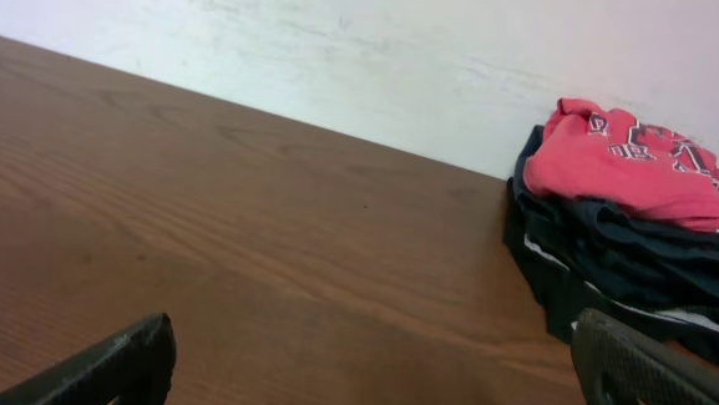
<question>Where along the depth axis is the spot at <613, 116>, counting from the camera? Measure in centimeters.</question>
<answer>It's roughly 46.6 centimeters from the lens.</answer>
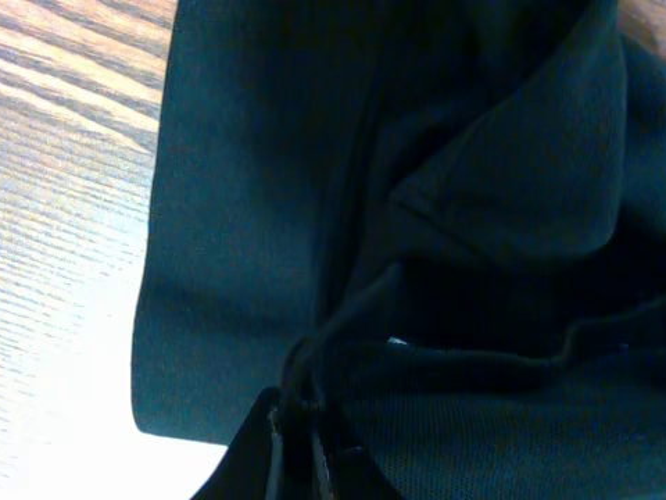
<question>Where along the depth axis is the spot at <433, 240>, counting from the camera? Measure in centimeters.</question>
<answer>It's roughly 15.6 centimeters from the lens.</answer>
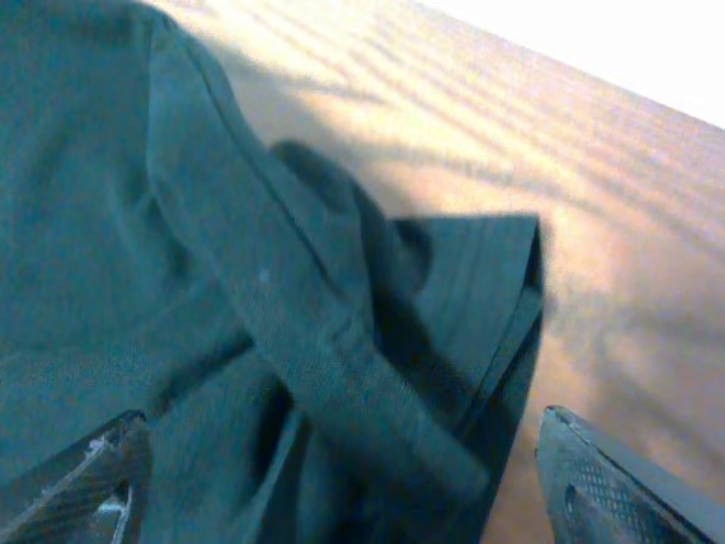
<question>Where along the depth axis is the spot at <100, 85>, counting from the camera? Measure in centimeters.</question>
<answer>It's roughly 21.1 centimeters from the lens.</answer>
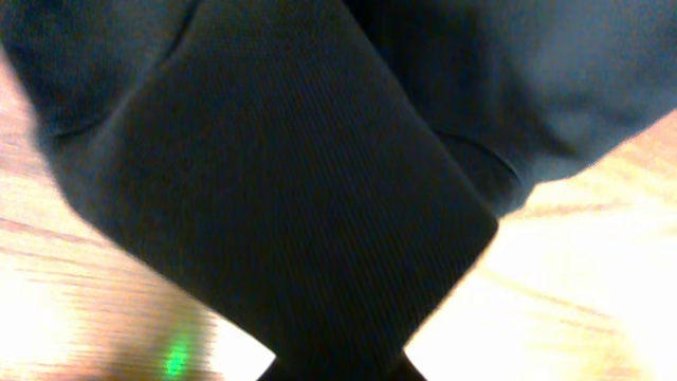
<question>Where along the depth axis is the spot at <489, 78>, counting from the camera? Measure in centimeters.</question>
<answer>It's roughly 14.5 centimeters from the lens.</answer>
